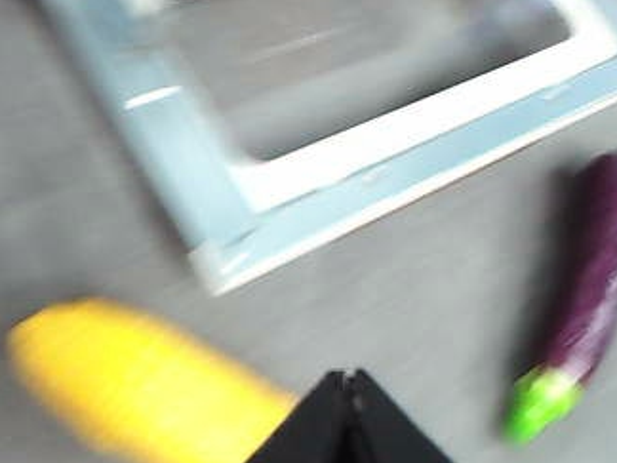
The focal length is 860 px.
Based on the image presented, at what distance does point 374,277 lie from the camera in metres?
0.403

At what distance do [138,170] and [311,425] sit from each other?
0.290 meters

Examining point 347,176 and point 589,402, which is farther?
point 589,402

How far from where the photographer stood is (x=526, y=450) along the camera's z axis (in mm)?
394

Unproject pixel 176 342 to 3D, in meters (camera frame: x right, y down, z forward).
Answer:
(-0.049, 0.041, 0.324)

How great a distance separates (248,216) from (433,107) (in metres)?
0.113

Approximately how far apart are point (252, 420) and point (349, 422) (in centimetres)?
20.8

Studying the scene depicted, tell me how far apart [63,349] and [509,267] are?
22.6cm

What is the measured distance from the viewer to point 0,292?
34.1 cm

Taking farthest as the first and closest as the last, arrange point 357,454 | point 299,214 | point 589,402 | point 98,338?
point 589,402
point 299,214
point 98,338
point 357,454

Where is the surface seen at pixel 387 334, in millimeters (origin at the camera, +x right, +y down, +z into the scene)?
(36, 47, 394)

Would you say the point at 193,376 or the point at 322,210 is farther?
the point at 322,210

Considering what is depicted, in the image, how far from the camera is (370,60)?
45.7cm

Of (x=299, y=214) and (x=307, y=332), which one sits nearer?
(x=299, y=214)

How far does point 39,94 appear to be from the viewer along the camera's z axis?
383 millimetres

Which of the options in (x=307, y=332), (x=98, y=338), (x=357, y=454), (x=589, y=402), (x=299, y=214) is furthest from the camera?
(x=589, y=402)

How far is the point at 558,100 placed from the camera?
17.06 inches

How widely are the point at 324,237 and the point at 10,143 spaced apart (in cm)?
13.8

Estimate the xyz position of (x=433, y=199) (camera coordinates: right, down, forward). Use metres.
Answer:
(0.063, -0.016, 0.435)

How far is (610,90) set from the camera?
1.476 feet

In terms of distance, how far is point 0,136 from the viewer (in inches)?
14.49

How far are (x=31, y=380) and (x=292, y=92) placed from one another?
0.608ft

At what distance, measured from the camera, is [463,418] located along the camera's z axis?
0.390 metres
